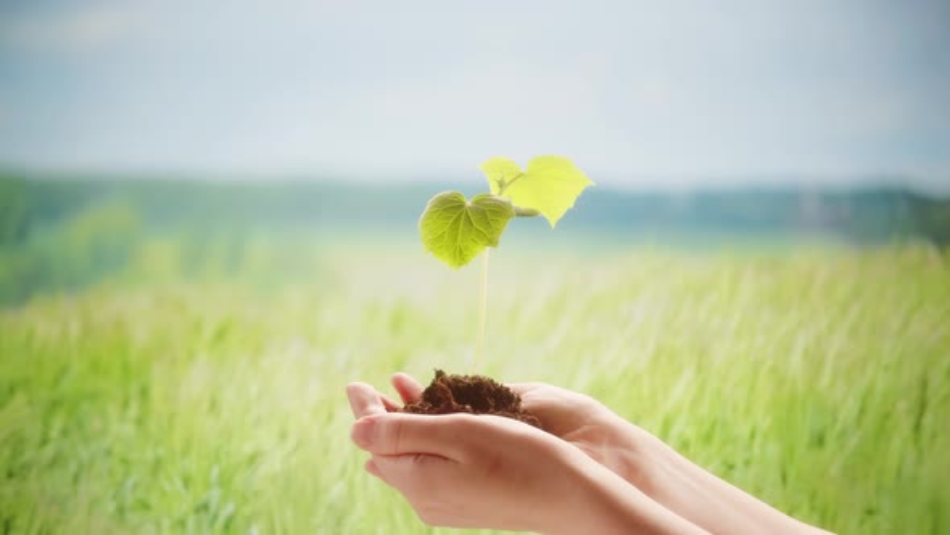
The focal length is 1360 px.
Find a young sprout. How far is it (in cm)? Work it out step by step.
Position in the image: (495, 213)
Edges: (438, 258), (569, 160)
Span in the image = sqrt((569 - 438)^2 + (258 - 160)^2) = 164 px
True span ≈ 10.2 cm
Depth = focal length * true span / span in the image = 1360 * 10.2 / 164 = 84.6 cm
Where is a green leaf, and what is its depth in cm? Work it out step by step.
Position in the image: (545, 186)
Edges: (490, 179), (593, 184)
Span in the image = sqrt((593 - 490)^2 + (184 - 179)^2) = 103 px
True span ≈ 6.6 cm
Depth = focal length * true span / span in the image = 1360 * 6.6 / 103 = 87.1 cm
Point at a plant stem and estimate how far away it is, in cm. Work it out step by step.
Position in the image: (482, 310)
Edges: (474, 371), (487, 247)
Span in the image = sqrt((487 - 474)^2 + (371 - 247)^2) = 125 px
True span ≈ 7.8 cm
Depth = focal length * true span / span in the image = 1360 * 7.8 / 125 = 84.9 cm
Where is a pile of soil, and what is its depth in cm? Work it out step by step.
Position in the image: (470, 398)
Edges: (406, 405), (540, 421)
Span in the image = sqrt((540 - 406)^2 + (421 - 405)^2) = 135 px
True span ≈ 8.5 cm
Depth = focal length * true span / span in the image = 1360 * 8.5 / 135 = 85.6 cm
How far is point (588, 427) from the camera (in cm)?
89.1
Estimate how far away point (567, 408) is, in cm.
89.5
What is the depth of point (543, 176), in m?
0.877
